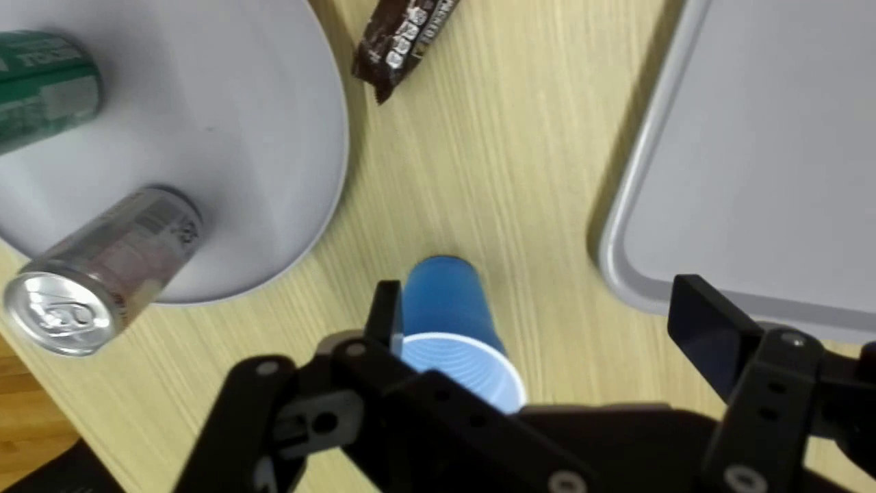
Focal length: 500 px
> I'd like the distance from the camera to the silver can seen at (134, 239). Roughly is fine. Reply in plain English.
Along the camera's viewing axis, the silver can seen at (134, 239) is 28 centimeters out.
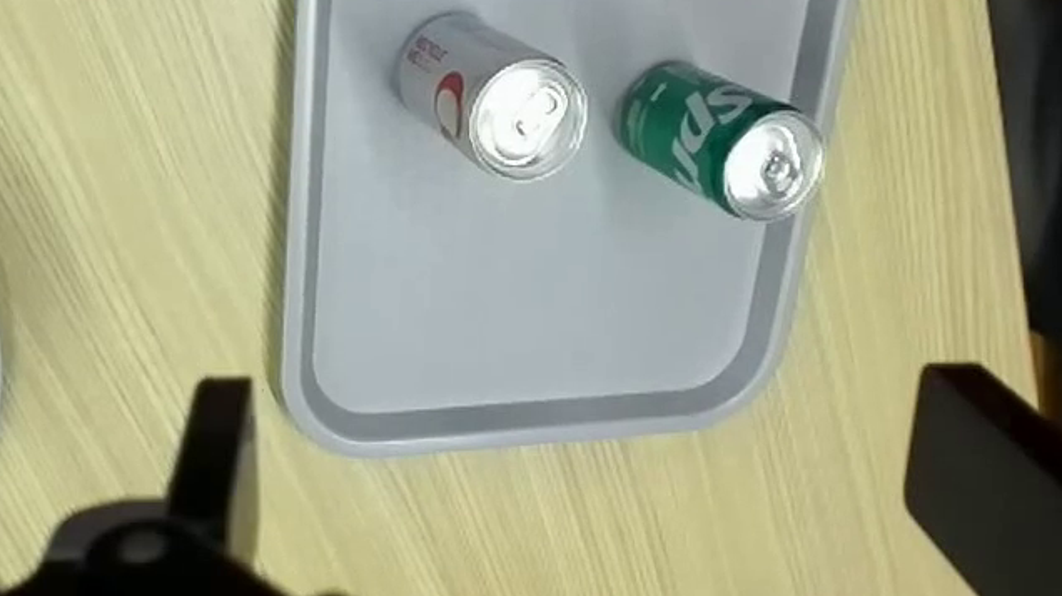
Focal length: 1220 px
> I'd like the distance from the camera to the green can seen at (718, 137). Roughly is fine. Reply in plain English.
Along the camera's viewing axis, the green can seen at (718, 137) is 57 centimeters out.
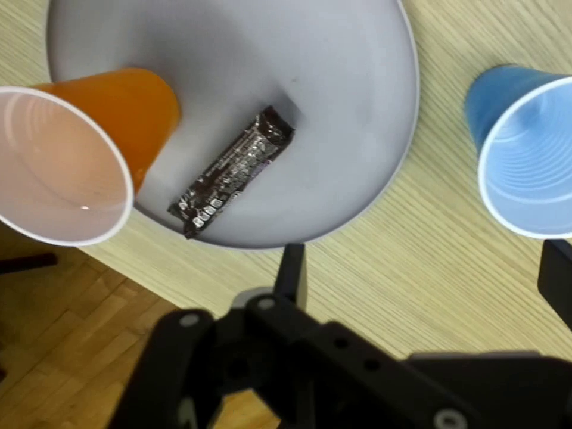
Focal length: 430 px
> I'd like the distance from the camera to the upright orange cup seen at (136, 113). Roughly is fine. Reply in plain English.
Along the camera's viewing axis, the upright orange cup seen at (136, 113) is 26 centimeters out.
